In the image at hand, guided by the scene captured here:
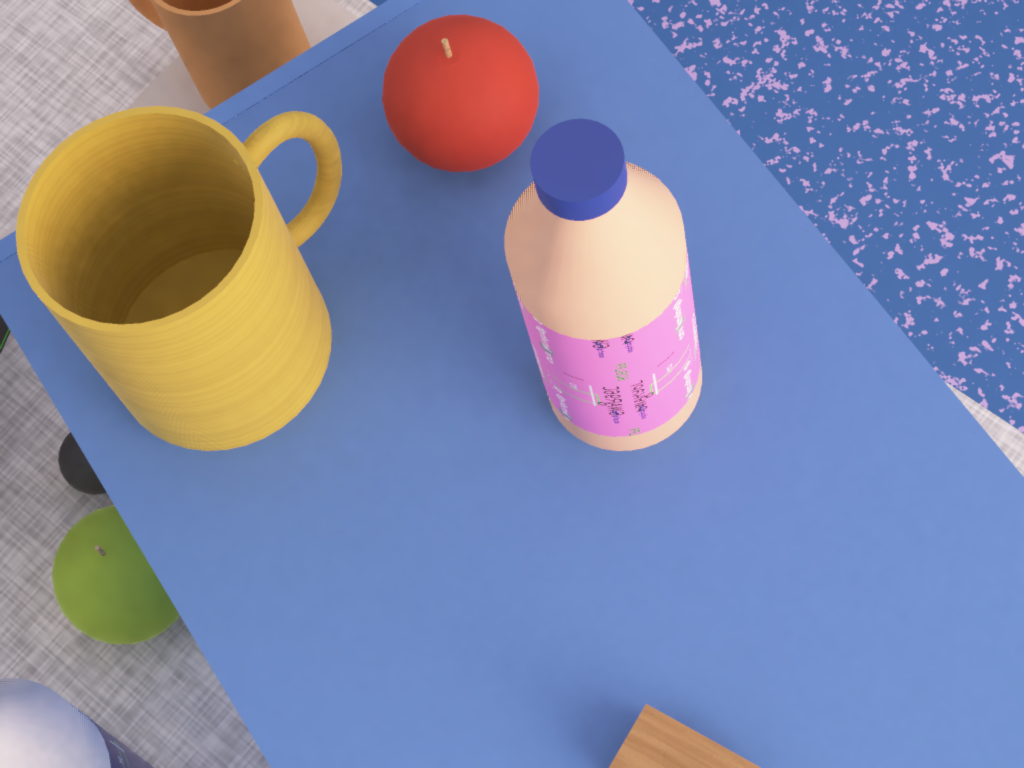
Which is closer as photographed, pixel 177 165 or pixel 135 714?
pixel 177 165

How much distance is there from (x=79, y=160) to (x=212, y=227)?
84 mm

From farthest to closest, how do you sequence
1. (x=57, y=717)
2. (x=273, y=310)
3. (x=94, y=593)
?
(x=94, y=593)
(x=57, y=717)
(x=273, y=310)

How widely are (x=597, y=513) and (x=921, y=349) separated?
128.7cm

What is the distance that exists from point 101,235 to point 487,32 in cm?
17.2

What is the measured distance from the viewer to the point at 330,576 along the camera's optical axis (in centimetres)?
79.6

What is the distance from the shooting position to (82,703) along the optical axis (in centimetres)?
110.3

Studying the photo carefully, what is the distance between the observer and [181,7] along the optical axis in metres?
1.204

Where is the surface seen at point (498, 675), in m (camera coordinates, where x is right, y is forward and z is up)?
(-0.005, 0.772, -0.109)

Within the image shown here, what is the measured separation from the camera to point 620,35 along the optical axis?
87.5 centimetres

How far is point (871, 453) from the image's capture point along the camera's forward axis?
0.787 meters

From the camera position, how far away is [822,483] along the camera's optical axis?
78.4cm

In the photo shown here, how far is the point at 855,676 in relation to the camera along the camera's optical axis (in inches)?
29.67

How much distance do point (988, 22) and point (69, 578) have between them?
139.5 cm

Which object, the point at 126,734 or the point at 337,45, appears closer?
the point at 337,45

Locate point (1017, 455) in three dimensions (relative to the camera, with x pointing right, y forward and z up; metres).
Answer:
(0.266, 1.087, -0.038)

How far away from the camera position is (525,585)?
784 millimetres
